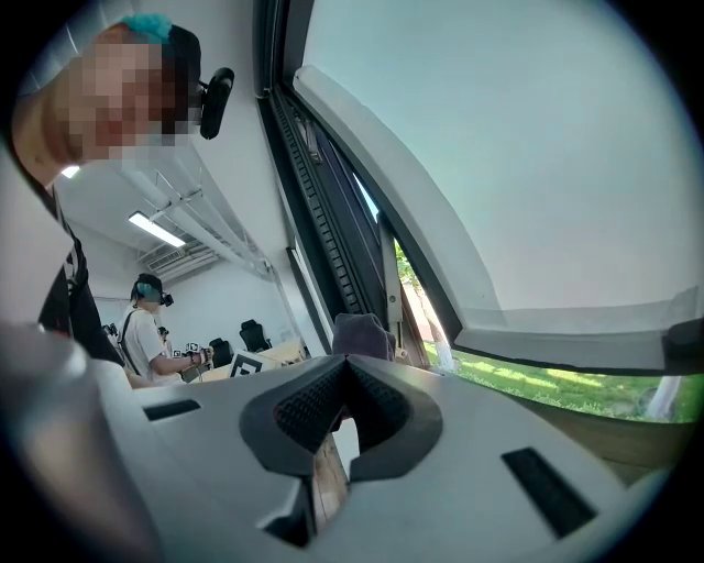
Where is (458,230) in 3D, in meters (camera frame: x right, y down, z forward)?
(0.158, -0.070, 0.218)

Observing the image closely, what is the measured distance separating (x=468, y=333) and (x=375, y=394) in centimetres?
27.2

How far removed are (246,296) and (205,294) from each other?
3.224 ft

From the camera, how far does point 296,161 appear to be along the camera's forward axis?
0.838ft

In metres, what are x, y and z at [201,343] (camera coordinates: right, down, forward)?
(-3.108, 1.377, 2.624)

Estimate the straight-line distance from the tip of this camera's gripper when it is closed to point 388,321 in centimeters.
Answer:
17.4

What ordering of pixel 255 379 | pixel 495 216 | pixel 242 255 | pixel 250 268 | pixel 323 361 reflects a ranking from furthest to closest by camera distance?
pixel 250 268 → pixel 242 255 → pixel 495 216 → pixel 323 361 → pixel 255 379

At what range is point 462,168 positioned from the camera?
0.168 metres

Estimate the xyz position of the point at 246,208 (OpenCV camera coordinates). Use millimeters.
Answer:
(-629, -416, 863)

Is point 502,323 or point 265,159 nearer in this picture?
point 502,323

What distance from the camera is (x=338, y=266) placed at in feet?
0.818

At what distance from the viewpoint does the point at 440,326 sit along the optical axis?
0.919 feet

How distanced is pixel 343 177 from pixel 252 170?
2.077ft

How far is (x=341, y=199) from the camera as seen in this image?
0.279 meters

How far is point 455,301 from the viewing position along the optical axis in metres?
0.274

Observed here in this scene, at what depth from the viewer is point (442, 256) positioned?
0.262m

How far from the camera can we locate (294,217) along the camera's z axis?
0.901 ft

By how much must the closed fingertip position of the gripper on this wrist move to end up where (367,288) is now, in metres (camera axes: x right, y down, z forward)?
(0.033, -0.035, 0.158)

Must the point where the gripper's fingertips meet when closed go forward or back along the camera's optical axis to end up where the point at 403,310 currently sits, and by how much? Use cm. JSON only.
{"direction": "forward", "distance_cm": 17.5}

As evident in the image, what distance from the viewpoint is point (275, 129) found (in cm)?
28.3

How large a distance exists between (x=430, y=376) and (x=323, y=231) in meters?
0.231

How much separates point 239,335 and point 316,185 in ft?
11.963

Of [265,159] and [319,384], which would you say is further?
[265,159]

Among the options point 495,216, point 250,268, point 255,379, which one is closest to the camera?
point 255,379

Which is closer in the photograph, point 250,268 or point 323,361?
point 323,361

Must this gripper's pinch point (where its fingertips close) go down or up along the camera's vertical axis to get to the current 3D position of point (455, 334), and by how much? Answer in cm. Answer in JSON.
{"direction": "down", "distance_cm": 5.5}

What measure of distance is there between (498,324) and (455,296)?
0.088 meters
